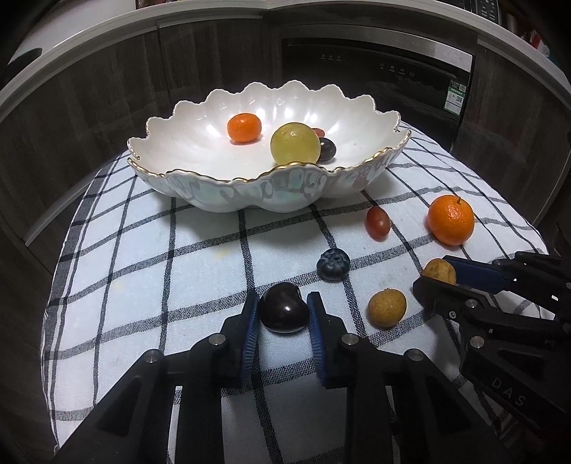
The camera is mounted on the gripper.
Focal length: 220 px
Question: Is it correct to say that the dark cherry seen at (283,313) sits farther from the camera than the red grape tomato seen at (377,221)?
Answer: no

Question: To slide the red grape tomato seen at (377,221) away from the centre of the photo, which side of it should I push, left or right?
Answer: left

